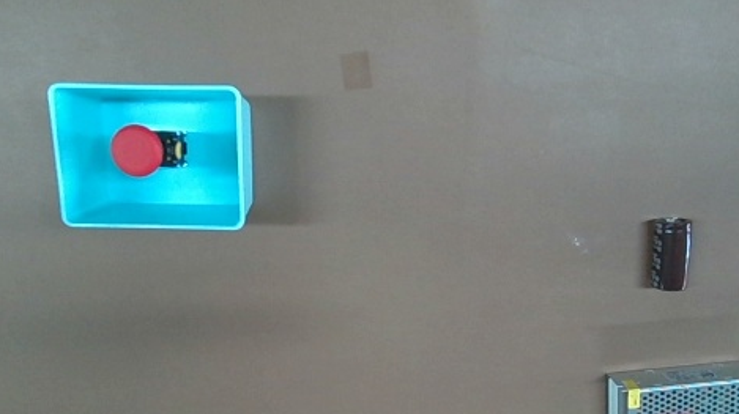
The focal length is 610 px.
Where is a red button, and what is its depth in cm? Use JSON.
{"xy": [136, 147], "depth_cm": 44.7}
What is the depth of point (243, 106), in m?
0.47
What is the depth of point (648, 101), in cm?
51.3
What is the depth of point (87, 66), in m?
0.51
